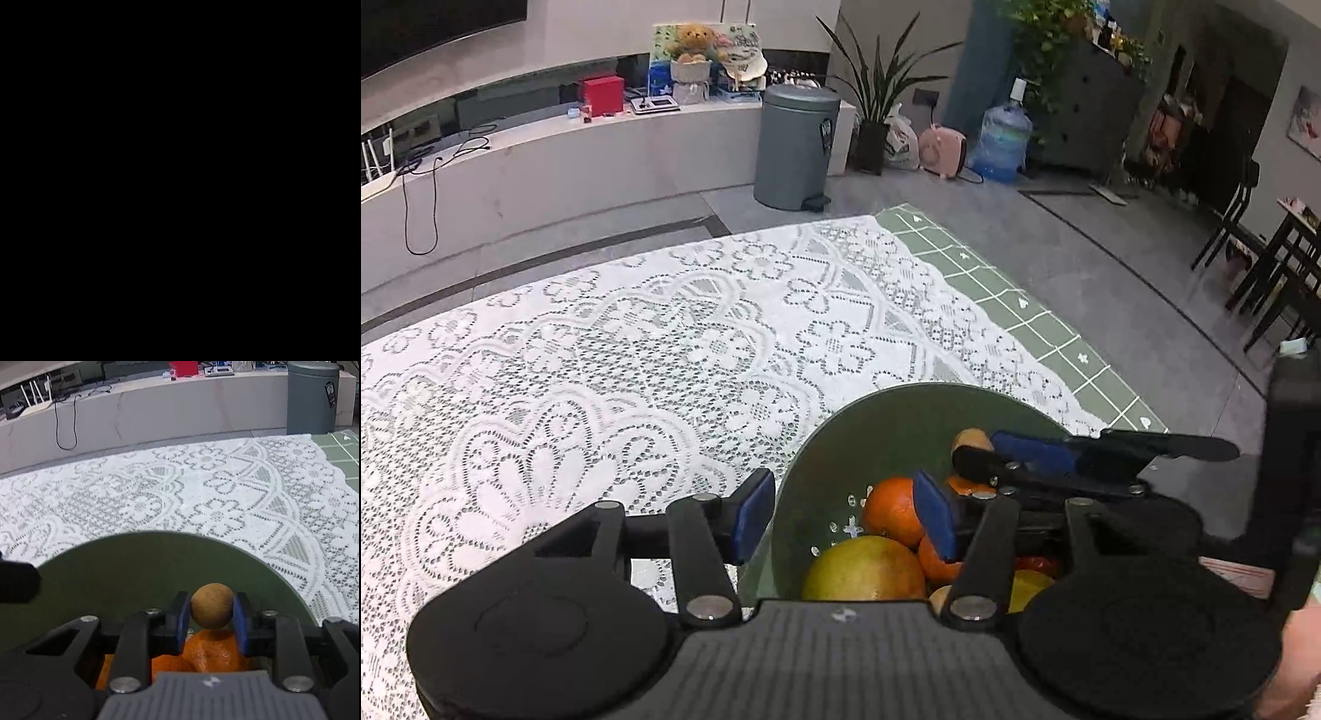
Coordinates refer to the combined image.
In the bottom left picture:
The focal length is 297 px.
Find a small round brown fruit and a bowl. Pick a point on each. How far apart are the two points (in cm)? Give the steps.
Small round brown fruit: pixel (212, 605), depth ≈ 13.8 cm
Bowl: pixel (122, 568), depth ≈ 19.7 cm
Difference across the image ≈ 6.3 cm
Depth difference = 19.7 − 13.8 = 5.9 cm
Straight-line distance = √(difference across the image² + depth difference²) = √(6.3² + 5.9²) = 8.6 cm
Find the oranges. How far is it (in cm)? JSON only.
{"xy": [213, 652], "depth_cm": 16.2}
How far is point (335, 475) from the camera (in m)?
0.374
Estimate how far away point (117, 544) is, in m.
0.189
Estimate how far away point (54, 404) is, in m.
1.370
